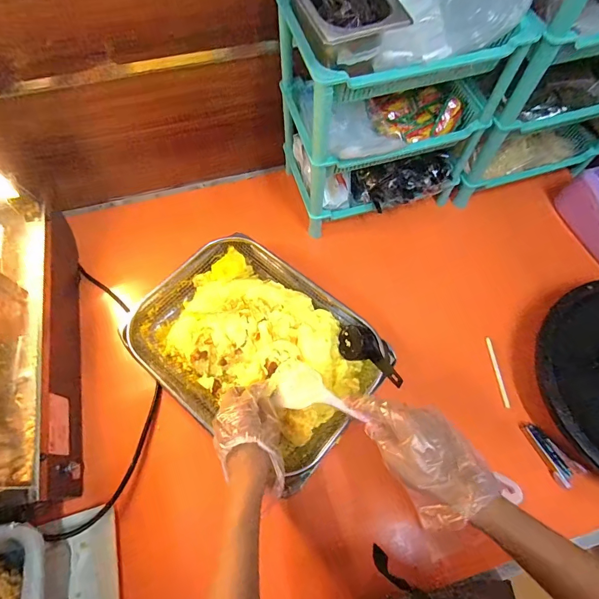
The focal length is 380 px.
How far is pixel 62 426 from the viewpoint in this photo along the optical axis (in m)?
0.524

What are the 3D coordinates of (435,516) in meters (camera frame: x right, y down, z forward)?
(0.134, 0.214, 0.373)

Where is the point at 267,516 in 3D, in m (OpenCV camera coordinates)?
(-0.046, 0.315, 0.547)

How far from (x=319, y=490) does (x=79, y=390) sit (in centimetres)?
41.2

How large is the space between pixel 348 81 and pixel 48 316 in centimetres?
52.5

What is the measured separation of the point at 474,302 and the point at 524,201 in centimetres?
25.1

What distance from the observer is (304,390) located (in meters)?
0.529

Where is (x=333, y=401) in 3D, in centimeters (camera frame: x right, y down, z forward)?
(4.5, 13.5, 50.0)

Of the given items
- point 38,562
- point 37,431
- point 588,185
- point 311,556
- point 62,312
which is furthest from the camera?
point 588,185

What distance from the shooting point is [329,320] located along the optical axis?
61.3 cm

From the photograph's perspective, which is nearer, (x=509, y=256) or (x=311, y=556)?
(x=311, y=556)

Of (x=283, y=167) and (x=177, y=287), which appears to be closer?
(x=177, y=287)

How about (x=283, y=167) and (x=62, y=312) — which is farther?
(x=283, y=167)

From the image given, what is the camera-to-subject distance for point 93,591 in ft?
1.619

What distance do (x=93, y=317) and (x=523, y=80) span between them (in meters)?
0.798

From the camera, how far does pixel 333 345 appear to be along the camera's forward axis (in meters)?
0.589

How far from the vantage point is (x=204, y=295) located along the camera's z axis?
0.644m

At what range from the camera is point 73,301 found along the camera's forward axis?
2.169 ft

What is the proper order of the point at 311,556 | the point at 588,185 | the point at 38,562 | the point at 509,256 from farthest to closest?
the point at 509,256, the point at 588,185, the point at 311,556, the point at 38,562

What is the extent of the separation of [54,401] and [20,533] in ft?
0.560

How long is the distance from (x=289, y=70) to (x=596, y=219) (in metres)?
0.618

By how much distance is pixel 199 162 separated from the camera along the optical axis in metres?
0.798

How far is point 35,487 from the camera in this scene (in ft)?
1.459
